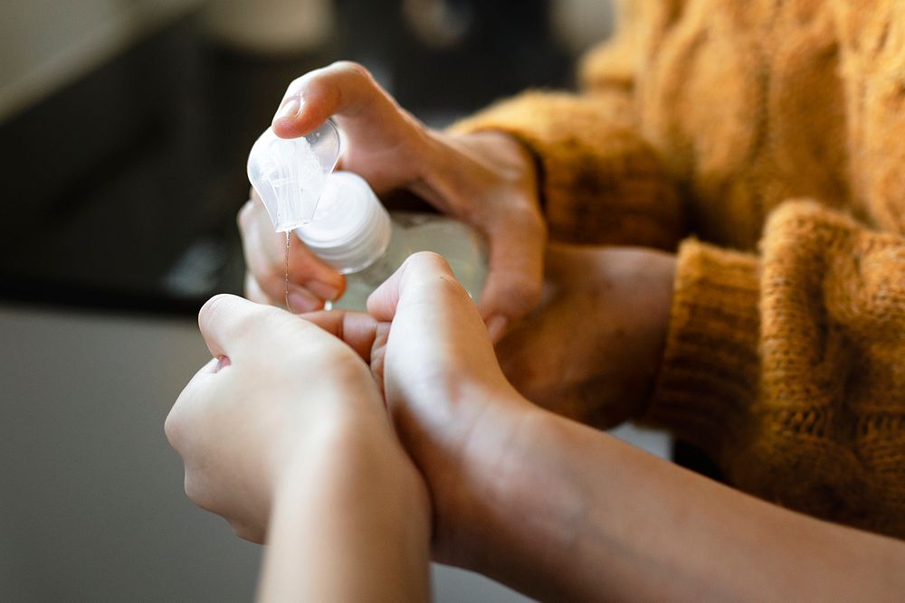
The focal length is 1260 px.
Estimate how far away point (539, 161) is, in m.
0.580
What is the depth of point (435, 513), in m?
0.381
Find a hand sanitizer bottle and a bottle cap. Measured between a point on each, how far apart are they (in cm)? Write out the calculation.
Hand sanitizer bottle: pixel (354, 219), depth ≈ 46.3 cm
Bottle cap: pixel (292, 173), depth ≈ 43.7 cm
Offset across the image ≈ 2.4 cm
Depth offset = 46.3 − 43.7 = 2.6 cm
Straight-line distance = √(offset across the image² + depth offset²) = √(2.4² + 2.6²) = 3.5 cm
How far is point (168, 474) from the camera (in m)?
0.615
